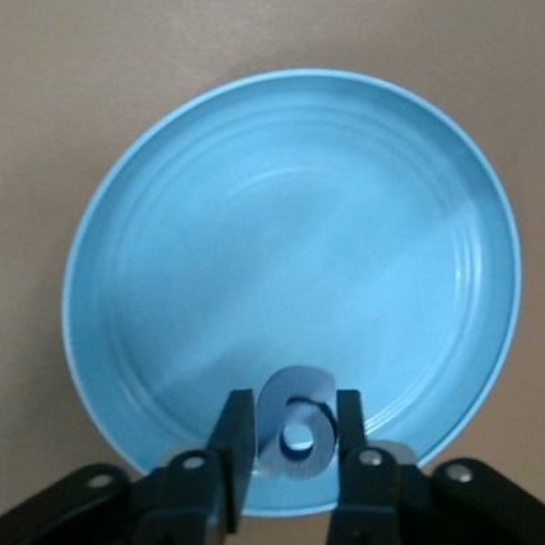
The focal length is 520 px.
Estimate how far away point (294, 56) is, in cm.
22.0
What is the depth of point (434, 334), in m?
0.255
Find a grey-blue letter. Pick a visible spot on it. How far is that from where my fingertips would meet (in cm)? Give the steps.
Where the fingertips would meet: at (294, 415), depth ≈ 16.4 cm
Grey-blue letter: at (297, 423), depth ≈ 14.4 cm
Ahead = object depth - fingertip depth = 14.4 - 16.4 = -2.0 cm
Right of the fingertips ≈ 0.2 cm
Down from the fingertips ≈ -0.5 cm
Straight-line distance = √(ahead² + right² + down²) = √((-2.0)² + 0.2² + (-0.5)²) = 2.1 cm
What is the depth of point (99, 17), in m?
0.199
